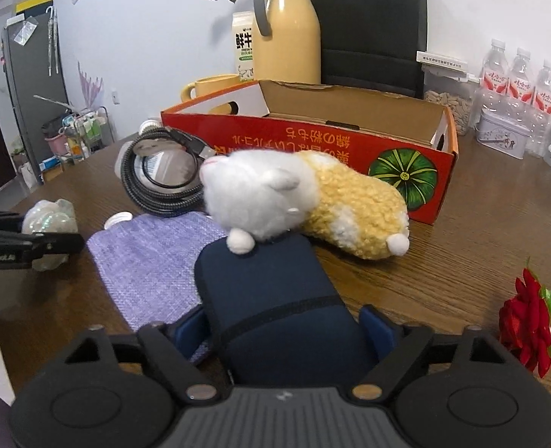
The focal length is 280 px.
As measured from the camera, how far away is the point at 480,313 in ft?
0.485

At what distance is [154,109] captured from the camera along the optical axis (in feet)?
3.983

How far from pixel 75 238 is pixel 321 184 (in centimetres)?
21.2

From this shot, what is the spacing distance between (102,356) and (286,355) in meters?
0.073

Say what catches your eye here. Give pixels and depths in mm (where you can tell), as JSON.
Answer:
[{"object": "red box", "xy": [323, 139], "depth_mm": 231}, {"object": "plush", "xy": [304, 204], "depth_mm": 154}, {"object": "rose", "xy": [528, 325]}, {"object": "purple cloth", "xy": [152, 256], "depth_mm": 188}, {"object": "navy case", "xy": [273, 310], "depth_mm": 125}, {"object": "cable", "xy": [157, 196]}]

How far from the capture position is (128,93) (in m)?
1.283

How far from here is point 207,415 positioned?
0.150 ft

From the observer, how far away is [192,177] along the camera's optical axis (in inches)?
9.20

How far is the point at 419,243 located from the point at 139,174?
0.781 ft

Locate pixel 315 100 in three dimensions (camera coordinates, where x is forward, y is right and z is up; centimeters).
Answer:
(43.6, 6.5, 20.5)

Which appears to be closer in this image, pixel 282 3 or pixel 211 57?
pixel 282 3

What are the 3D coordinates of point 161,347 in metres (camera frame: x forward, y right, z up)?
(0.073, -0.034, -0.036)

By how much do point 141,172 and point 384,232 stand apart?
0.638ft

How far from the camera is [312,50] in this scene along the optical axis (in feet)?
1.538

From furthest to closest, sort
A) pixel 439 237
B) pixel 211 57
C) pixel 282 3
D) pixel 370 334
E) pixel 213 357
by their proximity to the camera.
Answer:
pixel 211 57
pixel 282 3
pixel 439 237
pixel 213 357
pixel 370 334

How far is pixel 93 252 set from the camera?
0.187 m

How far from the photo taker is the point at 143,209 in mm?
212

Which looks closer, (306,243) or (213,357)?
(213,357)
